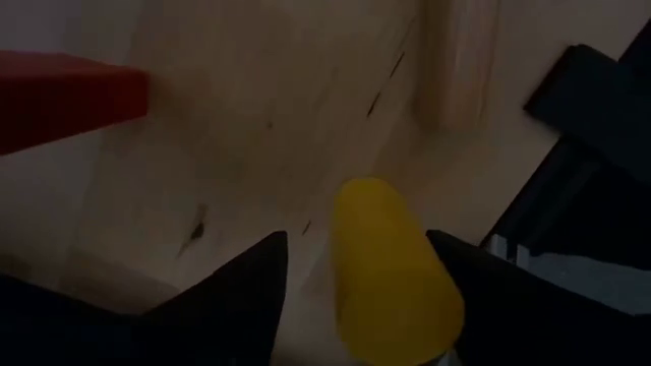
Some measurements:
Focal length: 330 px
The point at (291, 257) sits 142 millimetres from the camera.
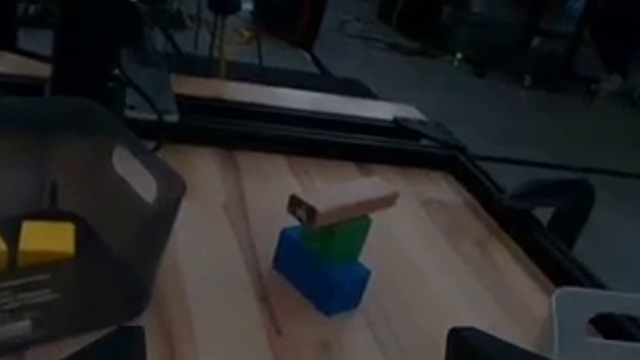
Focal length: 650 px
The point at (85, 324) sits 331 millimetres from the camera.
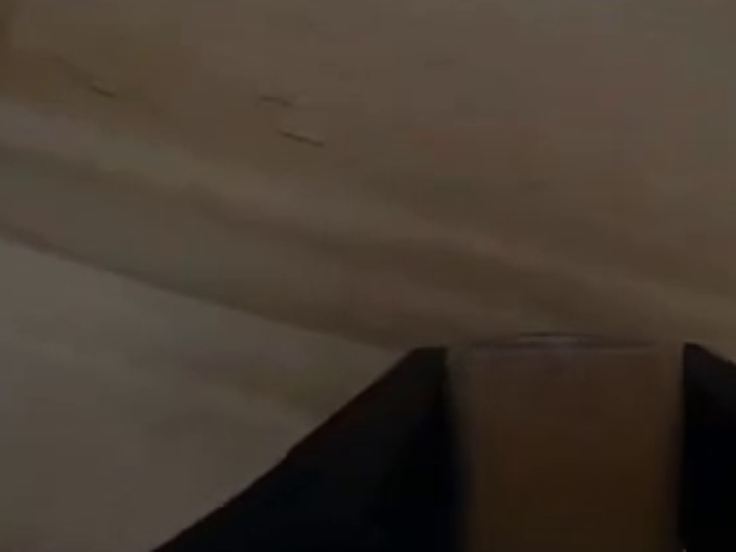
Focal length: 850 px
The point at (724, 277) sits 158 millimetres from the camera.
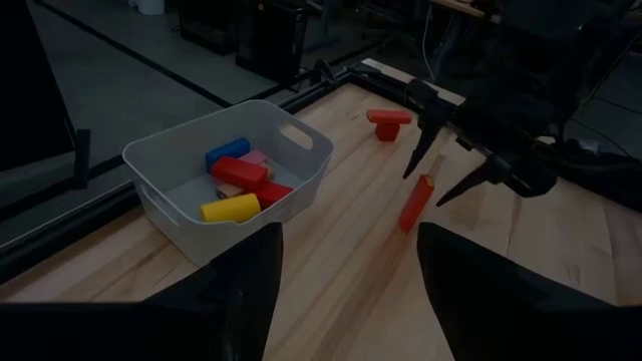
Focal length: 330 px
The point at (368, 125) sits 598 millimetres from the camera.
